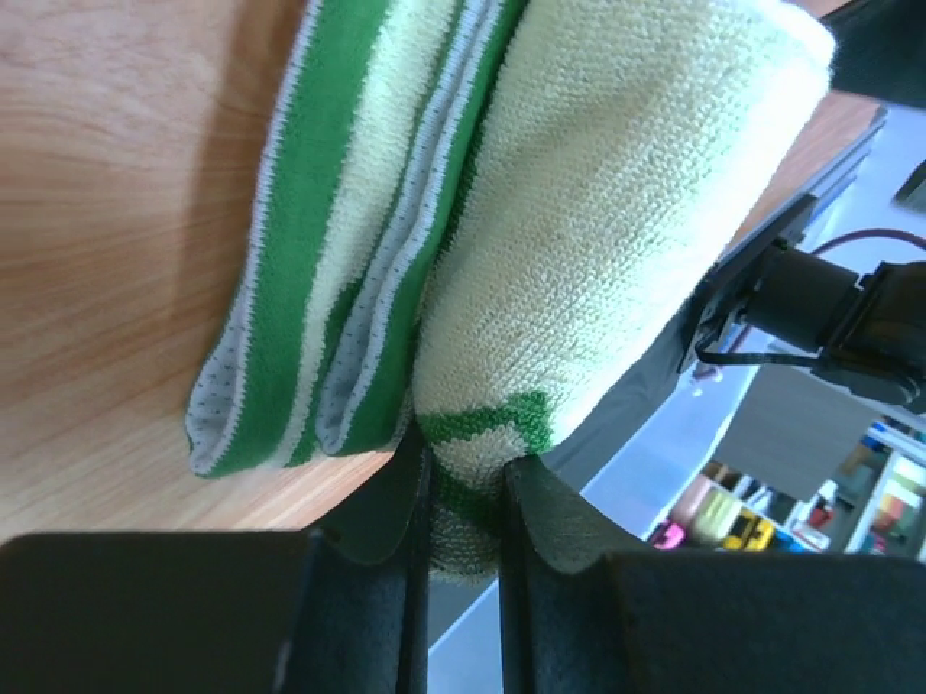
Estimate the distance between the camera and the towel at column 502, row 184. Use inches. Roughly is fine. Tell me briefly.
=> About 4 inches from the camera.
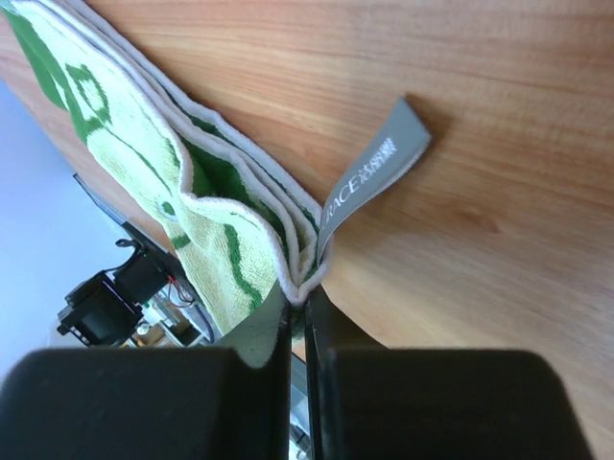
Estimate the distance between the camera and the towel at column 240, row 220. Use inches. Roughly is fine. Tell me briefly.
=> About 6 inches from the camera.
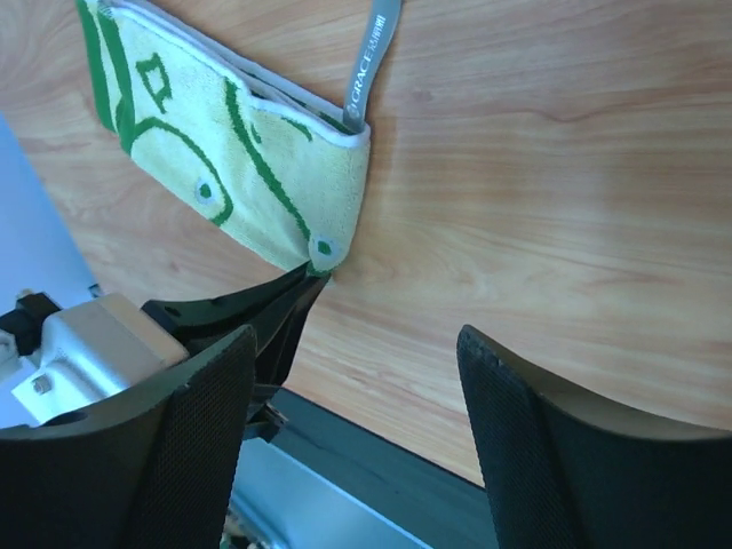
Estimate the distance between the camera and the grey tag. Use inches. Roughly is fine. Tell me briefly.
=> About 7 inches from the camera.
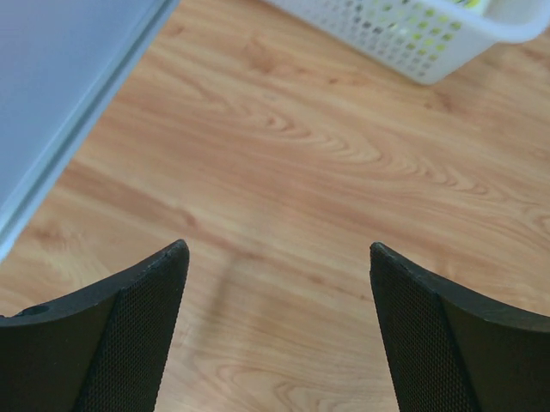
Estimate the distance between the camera and the basket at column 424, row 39. Use inches. Roughly is fine. Tell me briefly.
=> About 10 inches from the camera.
